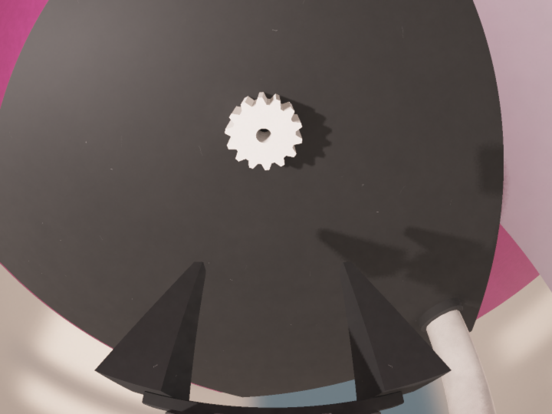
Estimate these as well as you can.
| sensor-to-gear located at <263, 142> distance | 14.4 cm |
| depth reading for the spot at <184, 1> | 10.4 cm |
| the spot at <146, 313> distance from viewpoint | 9.0 cm |
